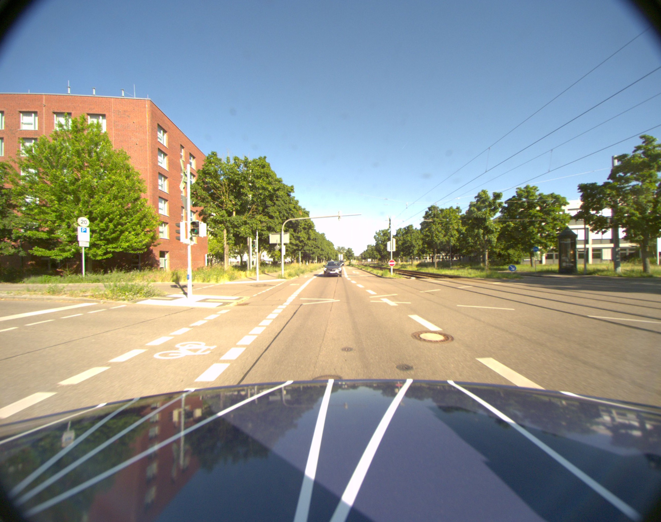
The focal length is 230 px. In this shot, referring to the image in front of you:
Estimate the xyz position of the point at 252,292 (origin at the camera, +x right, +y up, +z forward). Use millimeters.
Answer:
(-4354, -1579, 12788)

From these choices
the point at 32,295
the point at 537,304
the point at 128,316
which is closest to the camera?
the point at 128,316

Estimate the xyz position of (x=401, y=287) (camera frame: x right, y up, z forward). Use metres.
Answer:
(4.34, -1.46, 14.46)

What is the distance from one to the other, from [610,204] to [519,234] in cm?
1228

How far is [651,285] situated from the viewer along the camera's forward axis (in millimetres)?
15038

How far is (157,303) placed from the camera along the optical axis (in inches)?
359

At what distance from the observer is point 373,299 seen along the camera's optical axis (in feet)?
32.9

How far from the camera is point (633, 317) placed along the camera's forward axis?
642 cm

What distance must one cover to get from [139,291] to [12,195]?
17.5 m

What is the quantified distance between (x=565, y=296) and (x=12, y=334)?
59.6 ft

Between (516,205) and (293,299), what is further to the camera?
(516,205)

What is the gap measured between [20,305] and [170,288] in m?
5.38

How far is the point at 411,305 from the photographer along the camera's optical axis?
27.9 ft

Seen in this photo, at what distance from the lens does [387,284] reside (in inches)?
637

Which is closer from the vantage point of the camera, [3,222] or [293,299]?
[293,299]

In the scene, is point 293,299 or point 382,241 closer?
point 293,299

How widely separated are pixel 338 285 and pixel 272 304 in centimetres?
773

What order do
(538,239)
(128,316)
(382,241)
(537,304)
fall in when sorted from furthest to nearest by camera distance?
(382,241)
(538,239)
(537,304)
(128,316)

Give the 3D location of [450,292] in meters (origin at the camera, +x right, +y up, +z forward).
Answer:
(6.02, -1.46, 11.76)

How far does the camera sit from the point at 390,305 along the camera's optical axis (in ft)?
28.3

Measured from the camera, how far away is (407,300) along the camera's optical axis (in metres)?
9.79

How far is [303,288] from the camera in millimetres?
14176

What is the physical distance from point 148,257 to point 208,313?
1034 inches
